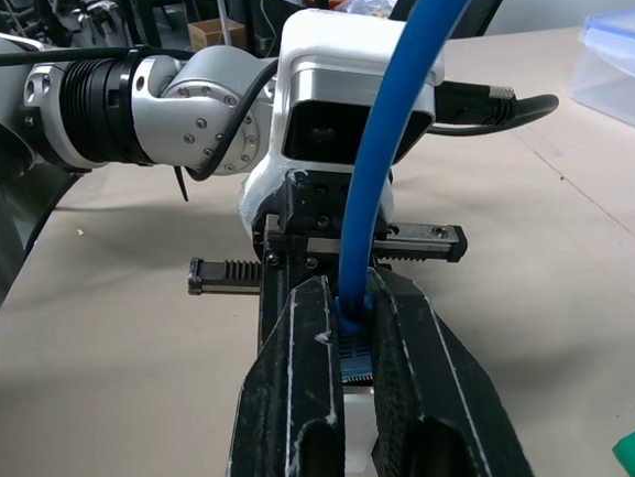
Query: I want to know how far point <600, 35> is from the camera. I need it in cm. No need to be exact. Leave out the unit.
Result: 37
Query: distance from camera to point <159, 136> (cm)? No need to be exact. Leave out the unit.
Result: 21
Query: Tell me how far into the scene point <614, 130> sits, measured from the camera. I need it in cm. No need to be exact. Leave out the unit.
Result: 40
